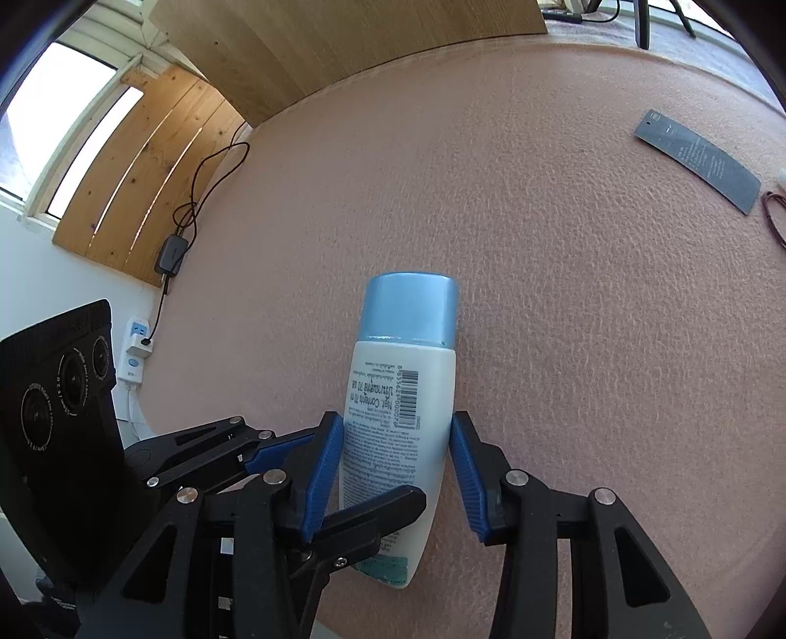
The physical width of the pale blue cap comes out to 1.5 inches.
